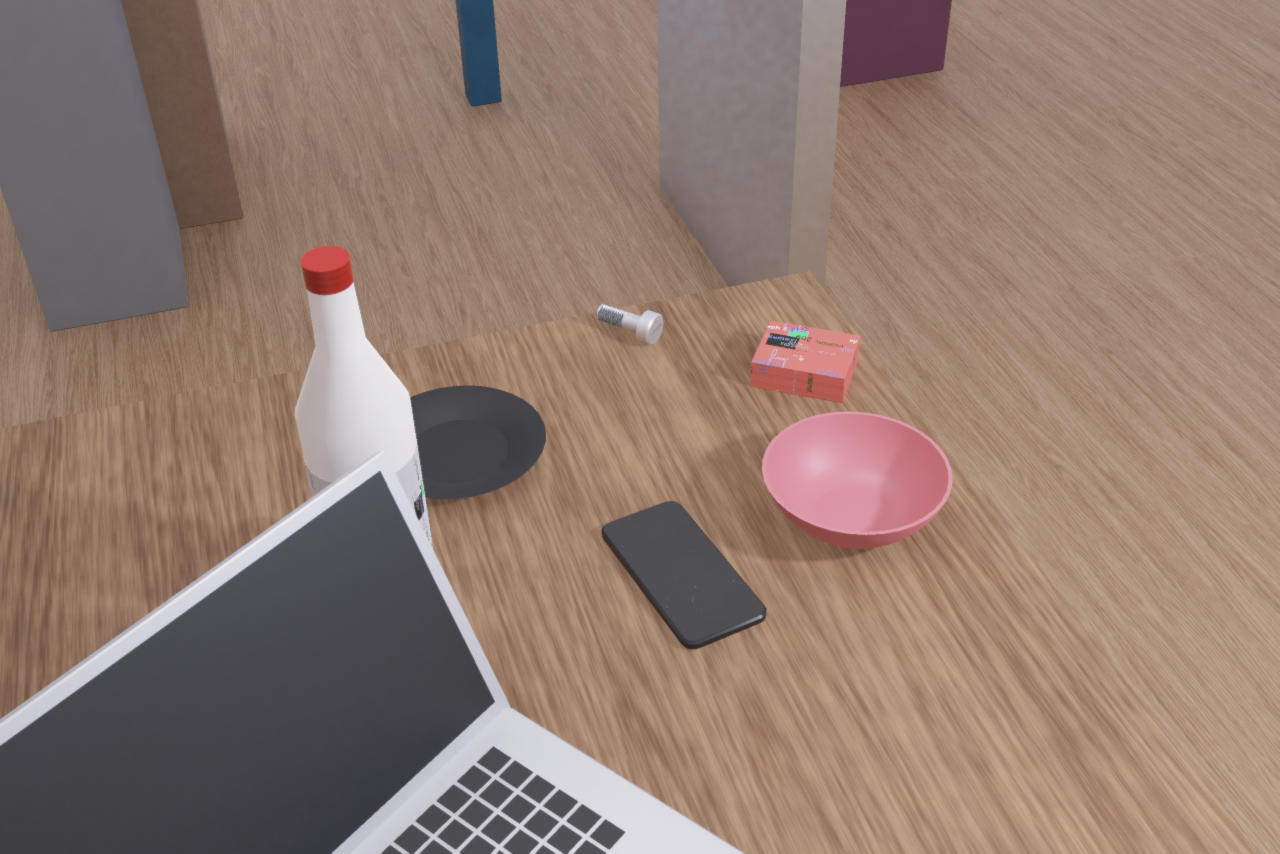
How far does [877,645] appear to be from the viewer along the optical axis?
1.015 metres

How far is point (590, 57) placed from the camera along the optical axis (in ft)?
11.587

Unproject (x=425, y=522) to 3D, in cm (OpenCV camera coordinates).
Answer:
(-15.1, 6.7, 99.9)

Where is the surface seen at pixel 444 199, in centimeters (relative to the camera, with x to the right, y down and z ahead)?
(-41.3, -48.1, 299.2)

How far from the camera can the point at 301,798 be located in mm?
849

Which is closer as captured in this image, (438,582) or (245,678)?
(245,678)

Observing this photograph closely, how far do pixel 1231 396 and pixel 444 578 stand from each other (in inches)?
74.04

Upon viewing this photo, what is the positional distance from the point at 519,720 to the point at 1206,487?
1.615 m

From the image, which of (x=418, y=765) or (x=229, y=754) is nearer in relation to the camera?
(x=229, y=754)

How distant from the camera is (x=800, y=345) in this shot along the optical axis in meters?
1.255

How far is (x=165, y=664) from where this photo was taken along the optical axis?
0.788 metres

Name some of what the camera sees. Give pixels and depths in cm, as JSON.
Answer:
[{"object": "plate", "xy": [474, 439], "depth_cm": 119.9}, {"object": "bolt", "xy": [640, 325], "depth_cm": 129.1}]

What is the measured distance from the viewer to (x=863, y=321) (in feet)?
8.565

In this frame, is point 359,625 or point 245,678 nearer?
point 245,678

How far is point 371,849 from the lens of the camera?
2.873 ft

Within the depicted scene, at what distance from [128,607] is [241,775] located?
29.0 cm

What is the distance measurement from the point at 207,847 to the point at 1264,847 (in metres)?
1.388

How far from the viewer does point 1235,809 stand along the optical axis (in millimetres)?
1765
